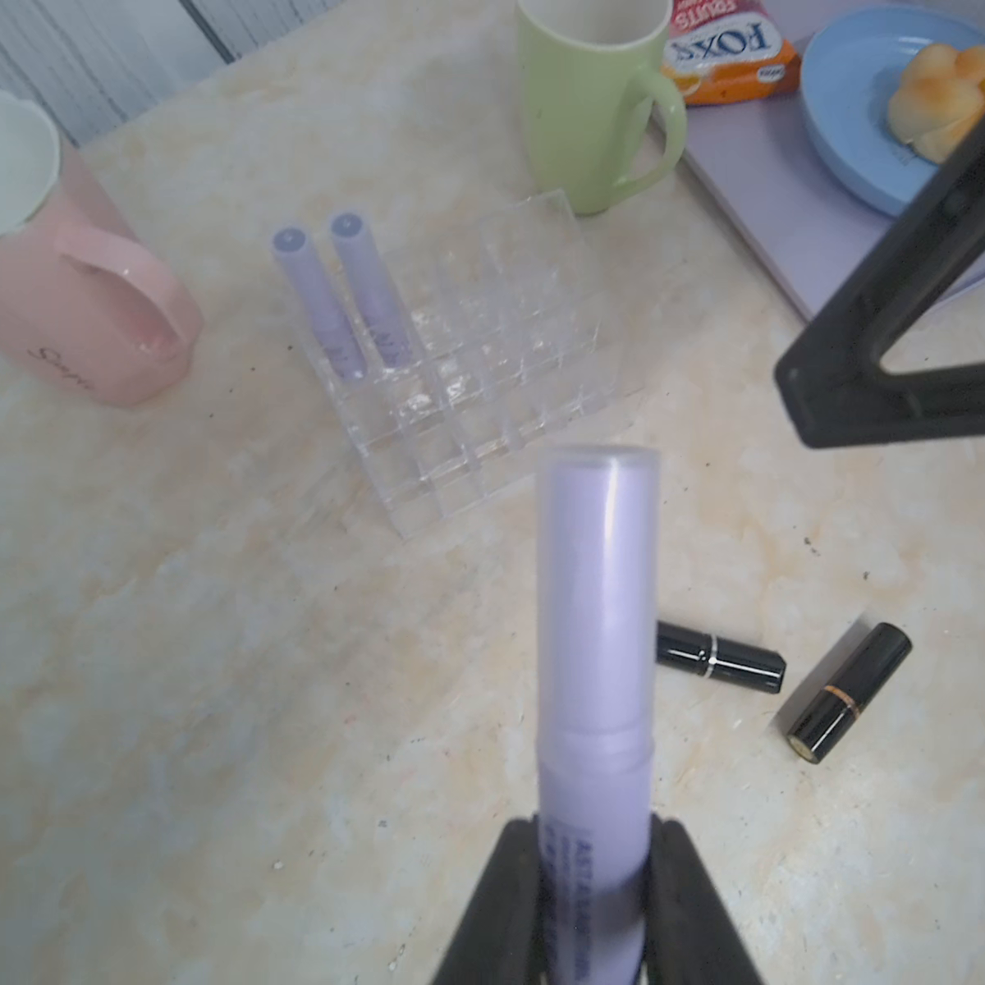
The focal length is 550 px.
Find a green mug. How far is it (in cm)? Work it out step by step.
Position in the image: (592, 103)
Opposite edges: (522, 110), (682, 98)
Size in the image = √((682 - 522)² + (110 - 98)²) = 160 px
Actual size ≈ 8.5 cm
Depth = focal length × actual size / size in the image = 550 × 8.5 / 160 = 29.2 cm
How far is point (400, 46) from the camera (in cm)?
40.0
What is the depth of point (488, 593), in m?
0.280
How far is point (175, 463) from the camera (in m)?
0.286
